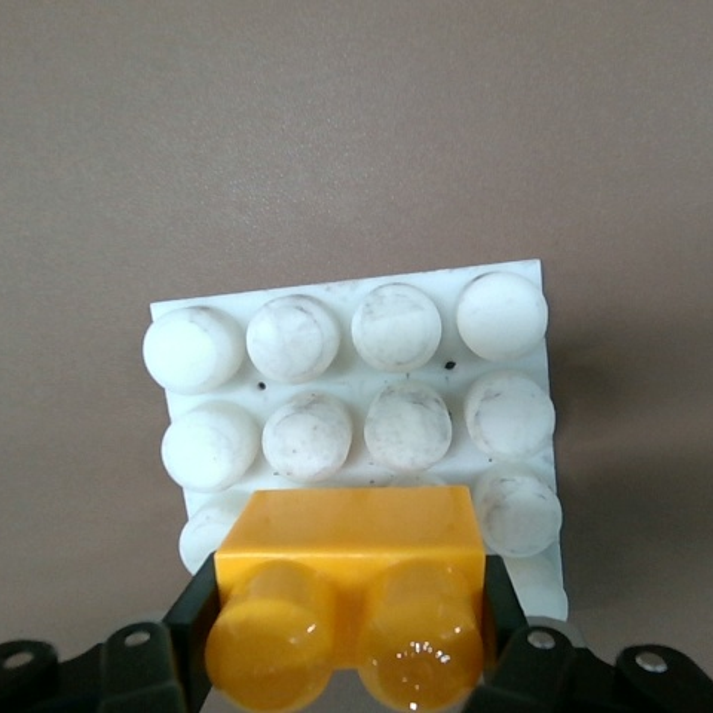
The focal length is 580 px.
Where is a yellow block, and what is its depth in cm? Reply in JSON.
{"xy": [355, 578], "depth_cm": 13.1}
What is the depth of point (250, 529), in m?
0.143
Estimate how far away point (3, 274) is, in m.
0.193
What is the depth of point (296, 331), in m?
0.173
